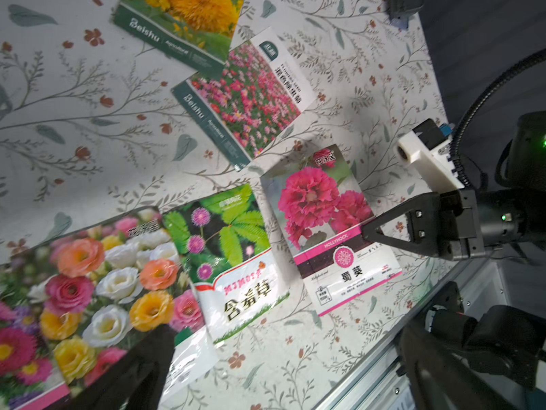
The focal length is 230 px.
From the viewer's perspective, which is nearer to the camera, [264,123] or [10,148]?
[10,148]

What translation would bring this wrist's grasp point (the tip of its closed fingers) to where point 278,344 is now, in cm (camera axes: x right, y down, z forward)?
(0.4, 11.4, 19.5)

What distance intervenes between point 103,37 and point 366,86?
1.226ft

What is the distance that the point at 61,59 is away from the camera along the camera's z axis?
0.224m

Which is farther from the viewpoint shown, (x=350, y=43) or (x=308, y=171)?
(x=350, y=43)

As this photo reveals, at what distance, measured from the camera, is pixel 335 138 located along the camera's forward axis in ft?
1.173

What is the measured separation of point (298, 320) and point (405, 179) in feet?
1.019

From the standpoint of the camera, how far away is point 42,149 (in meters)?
0.213

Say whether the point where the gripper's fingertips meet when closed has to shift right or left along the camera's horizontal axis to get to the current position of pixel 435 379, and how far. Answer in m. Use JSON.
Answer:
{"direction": "right", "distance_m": 0.048}

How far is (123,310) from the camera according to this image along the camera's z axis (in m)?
0.226

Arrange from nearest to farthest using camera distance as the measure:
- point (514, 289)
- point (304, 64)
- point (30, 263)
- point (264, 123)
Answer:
point (30, 263) < point (264, 123) < point (304, 64) < point (514, 289)

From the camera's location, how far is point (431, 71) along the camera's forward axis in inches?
19.21

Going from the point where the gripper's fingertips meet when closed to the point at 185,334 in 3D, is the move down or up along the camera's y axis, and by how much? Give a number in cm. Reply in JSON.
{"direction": "down", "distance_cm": 7.7}

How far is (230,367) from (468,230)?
0.925ft

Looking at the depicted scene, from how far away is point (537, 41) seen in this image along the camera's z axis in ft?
1.307

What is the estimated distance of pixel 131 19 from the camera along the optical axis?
0.817ft

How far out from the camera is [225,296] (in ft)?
0.873

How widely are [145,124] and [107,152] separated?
44mm

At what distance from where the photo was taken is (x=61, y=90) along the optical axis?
0.222 metres

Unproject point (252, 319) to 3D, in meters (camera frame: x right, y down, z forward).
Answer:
(-0.025, 0.129, 0.279)

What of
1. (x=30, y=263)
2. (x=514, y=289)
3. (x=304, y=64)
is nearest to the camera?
(x=30, y=263)

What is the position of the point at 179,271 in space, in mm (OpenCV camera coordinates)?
(-99, 66, 249)

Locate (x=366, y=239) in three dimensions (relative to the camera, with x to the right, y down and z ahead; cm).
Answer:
(11.1, 3.8, 26.7)

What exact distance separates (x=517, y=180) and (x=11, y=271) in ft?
1.499

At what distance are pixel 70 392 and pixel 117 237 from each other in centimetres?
12.6

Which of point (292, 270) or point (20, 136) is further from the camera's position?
point (292, 270)

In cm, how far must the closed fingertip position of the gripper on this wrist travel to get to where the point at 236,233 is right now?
18.8
